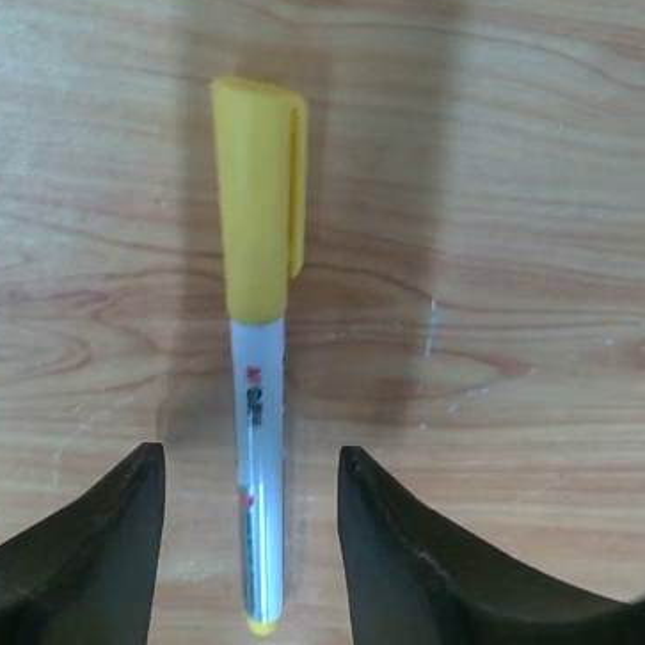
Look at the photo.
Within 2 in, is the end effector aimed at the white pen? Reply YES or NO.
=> NO.
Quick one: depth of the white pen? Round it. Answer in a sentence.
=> The distance between the lens and the white pen is 4 in.
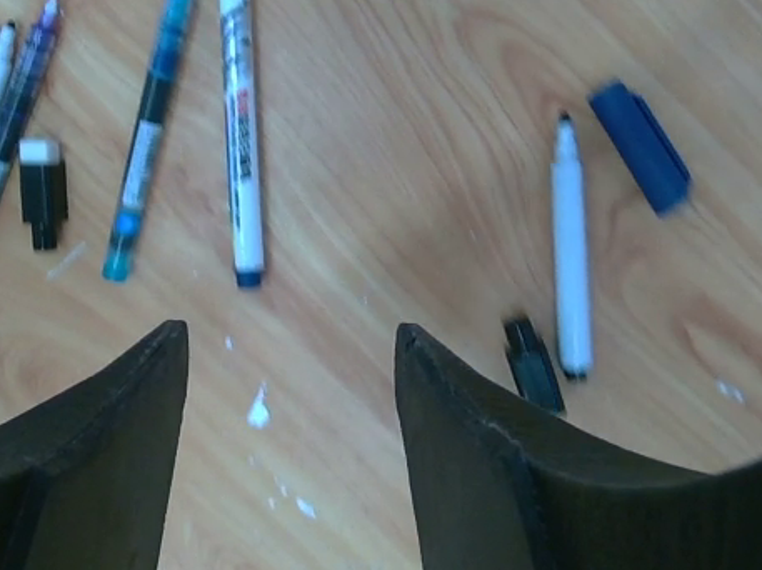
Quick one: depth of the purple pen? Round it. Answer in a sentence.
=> The distance between the lens and the purple pen is 9 in.
